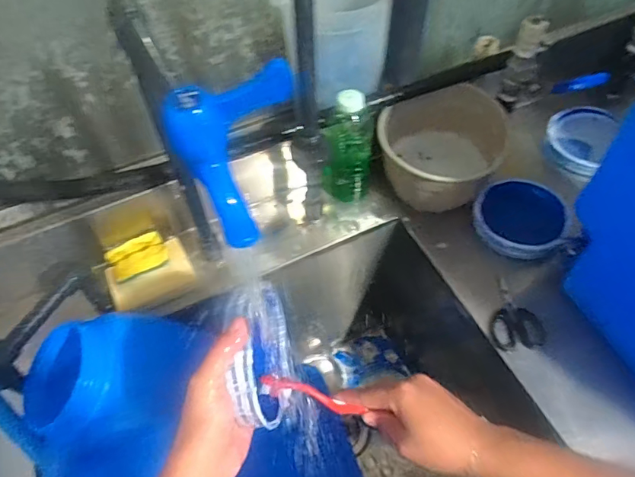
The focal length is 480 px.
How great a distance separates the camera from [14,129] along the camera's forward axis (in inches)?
24.71

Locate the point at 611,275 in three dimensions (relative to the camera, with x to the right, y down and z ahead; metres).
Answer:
(0.315, 0.040, 0.517)

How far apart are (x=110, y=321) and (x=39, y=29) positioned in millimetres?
349

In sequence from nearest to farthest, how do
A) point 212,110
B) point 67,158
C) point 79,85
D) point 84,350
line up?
point 212,110 → point 84,350 → point 79,85 → point 67,158

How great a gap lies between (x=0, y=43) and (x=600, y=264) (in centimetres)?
71.9

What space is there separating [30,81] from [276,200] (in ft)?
1.138

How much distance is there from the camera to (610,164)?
0.480 meters

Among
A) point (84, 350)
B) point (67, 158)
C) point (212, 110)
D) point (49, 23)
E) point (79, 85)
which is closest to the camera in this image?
point (212, 110)

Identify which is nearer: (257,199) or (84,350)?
(84,350)

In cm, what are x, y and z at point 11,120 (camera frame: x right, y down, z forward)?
(-39.2, -15.2, 61.6)

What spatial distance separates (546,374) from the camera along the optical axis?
0.551 metres

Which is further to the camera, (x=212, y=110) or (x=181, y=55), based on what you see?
(x=181, y=55)

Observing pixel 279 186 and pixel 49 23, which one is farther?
pixel 279 186

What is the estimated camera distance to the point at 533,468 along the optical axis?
0.370 metres

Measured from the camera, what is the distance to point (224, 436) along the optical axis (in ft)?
1.158

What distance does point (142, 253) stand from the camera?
631 millimetres

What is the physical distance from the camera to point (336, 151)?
65.5cm

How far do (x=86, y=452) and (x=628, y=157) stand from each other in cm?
58.4

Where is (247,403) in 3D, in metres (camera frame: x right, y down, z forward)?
(-0.055, 0.128, 0.374)

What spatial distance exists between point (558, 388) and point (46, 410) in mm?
565

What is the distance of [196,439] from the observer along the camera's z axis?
1.122 feet

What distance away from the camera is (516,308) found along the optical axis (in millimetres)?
598

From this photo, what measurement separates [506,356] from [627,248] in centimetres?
17.7
